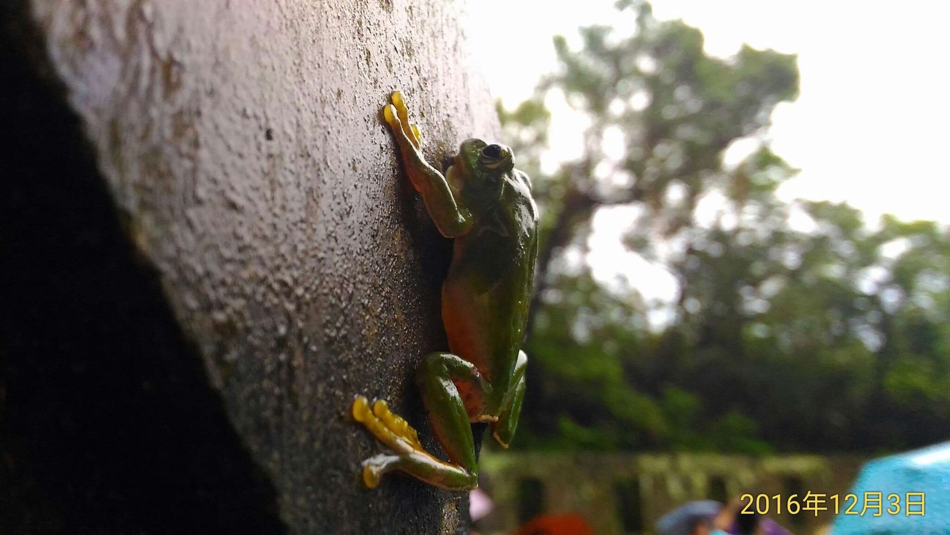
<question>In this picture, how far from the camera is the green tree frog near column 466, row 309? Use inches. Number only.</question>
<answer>4.3</answer>
